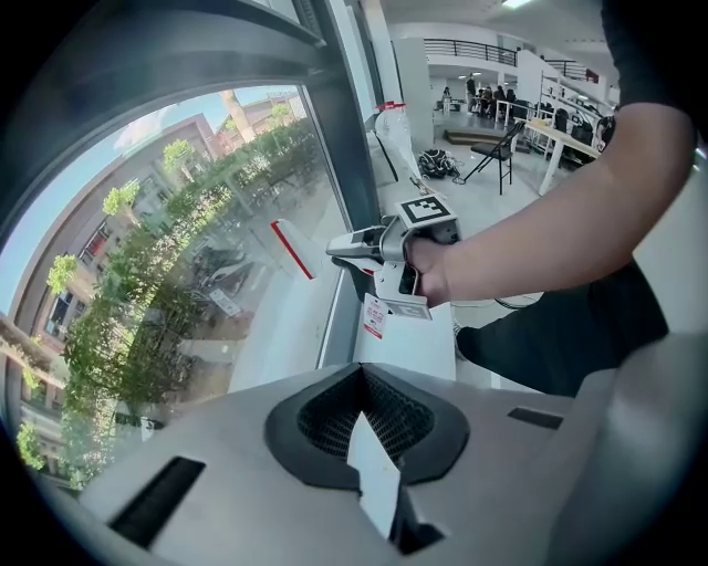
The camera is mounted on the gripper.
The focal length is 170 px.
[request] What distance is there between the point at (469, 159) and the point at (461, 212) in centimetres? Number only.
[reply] 161.2
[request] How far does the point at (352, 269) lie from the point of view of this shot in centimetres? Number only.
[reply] 27.3
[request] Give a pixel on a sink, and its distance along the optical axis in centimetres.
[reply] not visible
